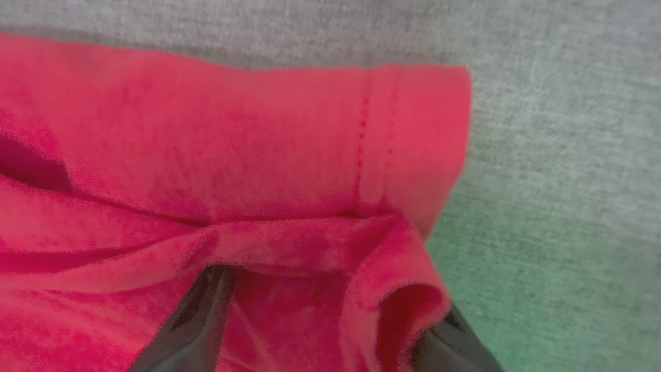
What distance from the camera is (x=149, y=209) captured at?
9.8 centimetres

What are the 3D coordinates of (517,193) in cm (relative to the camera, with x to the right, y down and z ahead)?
(4.3, 0.2, 9.9)

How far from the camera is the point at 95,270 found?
0.099 m

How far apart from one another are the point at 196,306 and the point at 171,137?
3.7cm

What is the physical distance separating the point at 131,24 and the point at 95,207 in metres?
0.048

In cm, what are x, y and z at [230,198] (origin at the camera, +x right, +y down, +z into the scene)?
(-2.3, 0.3, 9.3)

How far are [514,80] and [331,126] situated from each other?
45 millimetres

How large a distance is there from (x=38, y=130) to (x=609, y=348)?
0.484ft

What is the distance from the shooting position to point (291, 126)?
86mm

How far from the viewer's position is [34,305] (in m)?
0.111

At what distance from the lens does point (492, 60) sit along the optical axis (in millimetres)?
98

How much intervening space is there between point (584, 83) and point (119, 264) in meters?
0.116

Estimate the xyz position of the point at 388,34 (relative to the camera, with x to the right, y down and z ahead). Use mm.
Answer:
(13, -35, 99)

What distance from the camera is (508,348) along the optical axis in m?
0.101

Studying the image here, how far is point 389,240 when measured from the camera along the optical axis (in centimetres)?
8.6

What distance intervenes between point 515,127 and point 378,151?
0.036m

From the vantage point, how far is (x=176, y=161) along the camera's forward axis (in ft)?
0.298

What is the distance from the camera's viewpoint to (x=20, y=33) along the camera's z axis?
0.108 meters
